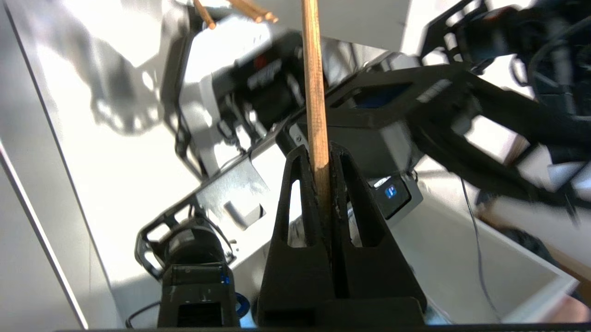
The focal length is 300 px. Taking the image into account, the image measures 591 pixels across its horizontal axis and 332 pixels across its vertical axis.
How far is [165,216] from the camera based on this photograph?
47.0 centimetres

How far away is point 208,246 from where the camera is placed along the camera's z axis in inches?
16.58

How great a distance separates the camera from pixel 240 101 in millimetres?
785

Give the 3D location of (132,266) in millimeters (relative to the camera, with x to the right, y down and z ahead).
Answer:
(-581, 342, 1063)

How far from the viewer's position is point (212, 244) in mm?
430

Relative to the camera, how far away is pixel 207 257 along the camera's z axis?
0.410m

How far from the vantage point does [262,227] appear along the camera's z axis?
0.511m

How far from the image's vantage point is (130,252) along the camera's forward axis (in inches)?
41.12

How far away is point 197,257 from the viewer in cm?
40.8

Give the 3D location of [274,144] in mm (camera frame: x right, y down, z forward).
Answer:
(-32, -44, 480)

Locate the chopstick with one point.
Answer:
(313, 92)
